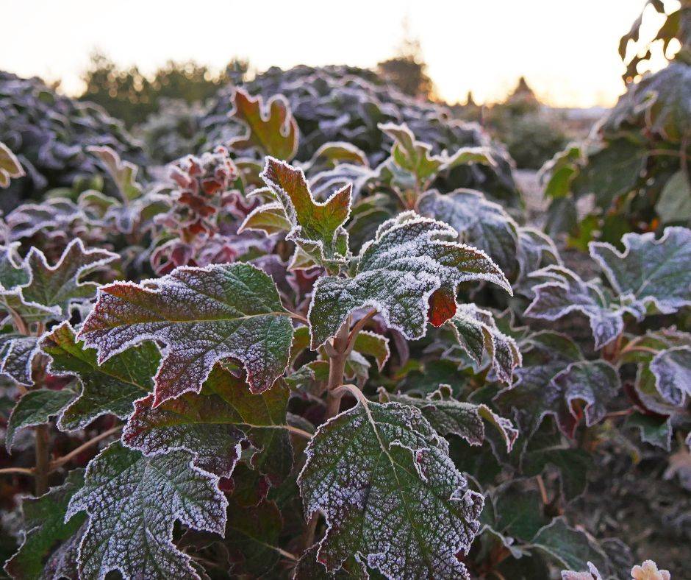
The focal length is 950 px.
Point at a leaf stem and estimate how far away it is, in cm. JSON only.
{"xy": [83, 447], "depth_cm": 56.1}
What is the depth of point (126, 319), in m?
0.461
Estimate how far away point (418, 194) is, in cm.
69.6
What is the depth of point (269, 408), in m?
0.509
